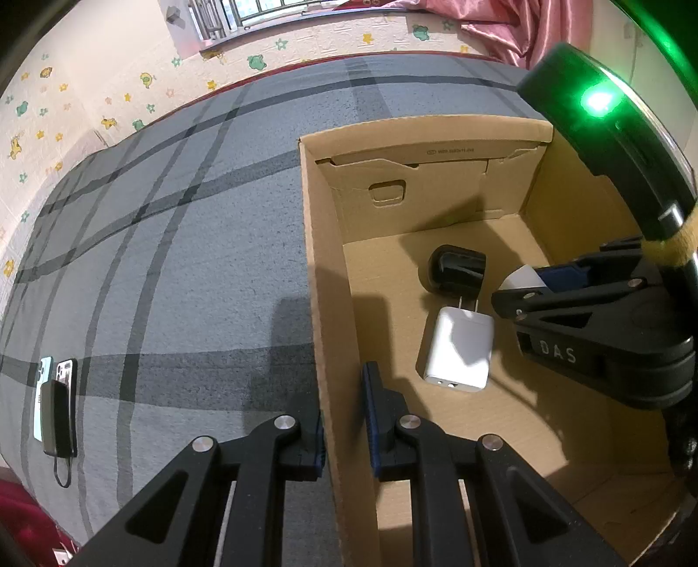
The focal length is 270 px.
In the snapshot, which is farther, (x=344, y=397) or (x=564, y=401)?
(x=564, y=401)

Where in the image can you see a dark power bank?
(57, 419)

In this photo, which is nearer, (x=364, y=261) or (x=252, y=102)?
(x=364, y=261)

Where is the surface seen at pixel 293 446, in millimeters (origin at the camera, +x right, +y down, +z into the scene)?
(-15, 44, 73)

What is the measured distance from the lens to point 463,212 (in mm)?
222

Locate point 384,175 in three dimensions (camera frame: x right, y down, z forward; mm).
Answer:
(30, -94, 183)

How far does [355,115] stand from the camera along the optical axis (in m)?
0.371

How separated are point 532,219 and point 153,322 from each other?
1.362 ft

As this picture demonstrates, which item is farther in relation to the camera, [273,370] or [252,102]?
[252,102]

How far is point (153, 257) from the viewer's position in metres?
0.291

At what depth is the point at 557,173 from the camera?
6.25 inches

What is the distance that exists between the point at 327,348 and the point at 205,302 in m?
0.198

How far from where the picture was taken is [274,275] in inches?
9.61

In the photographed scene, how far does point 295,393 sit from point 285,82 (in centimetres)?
71.2

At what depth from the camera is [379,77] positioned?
45.3cm

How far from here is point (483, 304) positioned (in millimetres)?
195

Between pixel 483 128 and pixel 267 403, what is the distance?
0.858 ft

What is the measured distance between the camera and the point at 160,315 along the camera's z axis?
0.243 metres

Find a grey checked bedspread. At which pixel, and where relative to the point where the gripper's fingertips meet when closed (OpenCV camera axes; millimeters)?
(175, 262), offset (-205, -83, 147)
